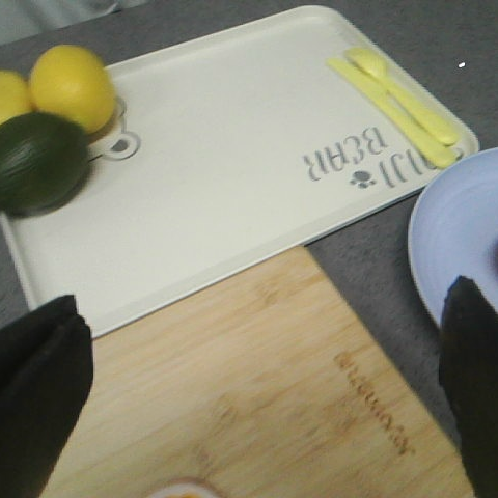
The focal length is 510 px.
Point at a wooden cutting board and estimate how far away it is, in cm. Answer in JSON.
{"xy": [254, 388], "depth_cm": 31.1}
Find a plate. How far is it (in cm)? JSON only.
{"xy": [464, 212], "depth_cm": 39.4}
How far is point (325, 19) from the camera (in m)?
0.55
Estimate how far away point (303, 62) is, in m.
0.52
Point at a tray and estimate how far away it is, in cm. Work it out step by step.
Position in the image: (241, 153)
Edge pixels: (8, 244), (353, 89)
Size in the image = √((353 − 8)² + (244 − 89)²) = 378 px
Real size ≈ 32.6 cm
Depth = focal length × real size / size in the image = 510 × 32.6 / 378 = 44.0 cm
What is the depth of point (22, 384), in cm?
7.7
